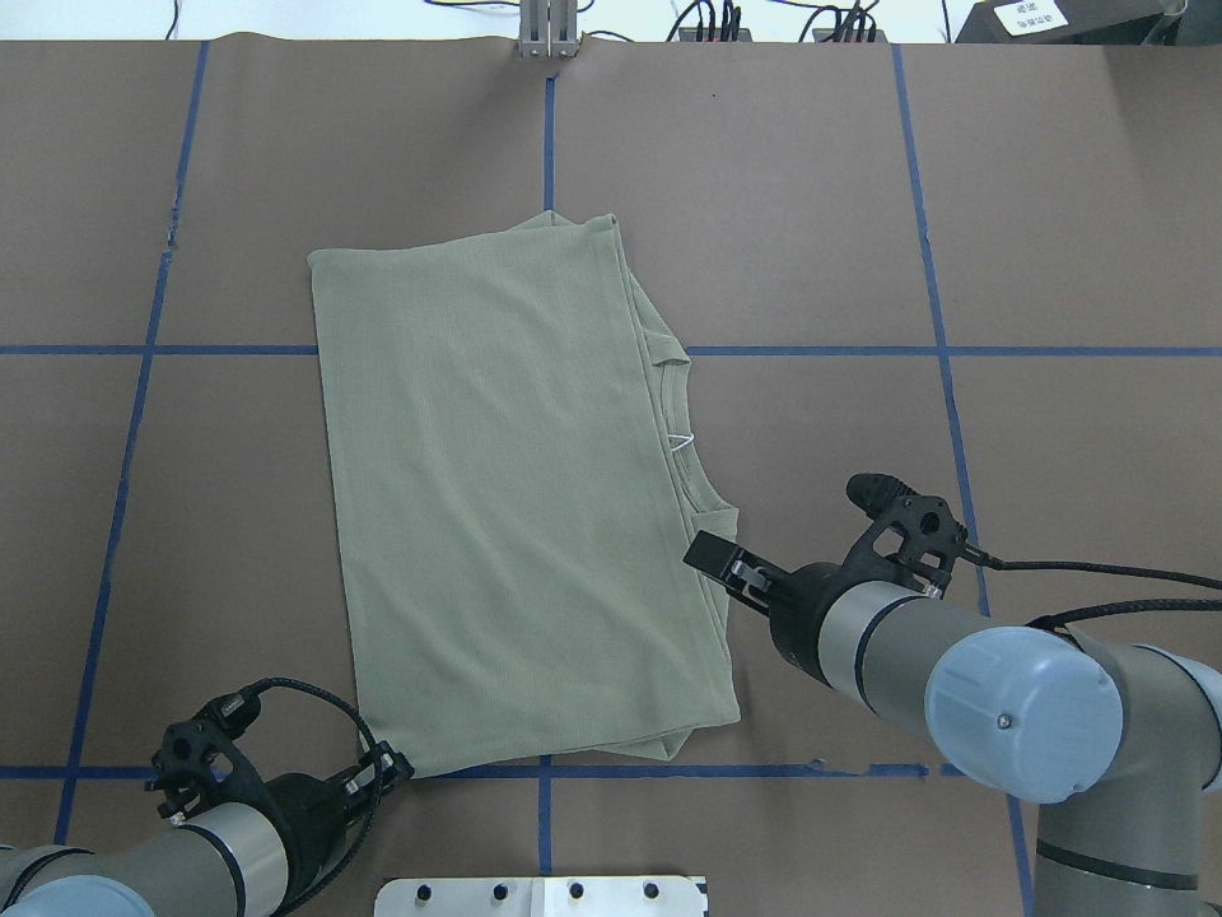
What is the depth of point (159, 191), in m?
0.964
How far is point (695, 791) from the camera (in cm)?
75.6
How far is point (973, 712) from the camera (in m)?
0.414
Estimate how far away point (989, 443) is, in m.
0.863
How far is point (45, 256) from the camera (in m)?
0.933
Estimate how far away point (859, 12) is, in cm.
114.1
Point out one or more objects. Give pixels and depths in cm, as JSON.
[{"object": "green long-sleeve shirt", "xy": [521, 497], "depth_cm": 83.2}, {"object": "aluminium frame post", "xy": [549, 28], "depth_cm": 99.3}]
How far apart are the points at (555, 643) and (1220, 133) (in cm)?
93.7
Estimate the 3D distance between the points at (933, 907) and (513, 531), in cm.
46.8
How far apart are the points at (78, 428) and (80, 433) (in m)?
0.006
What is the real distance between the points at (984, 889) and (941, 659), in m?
0.417
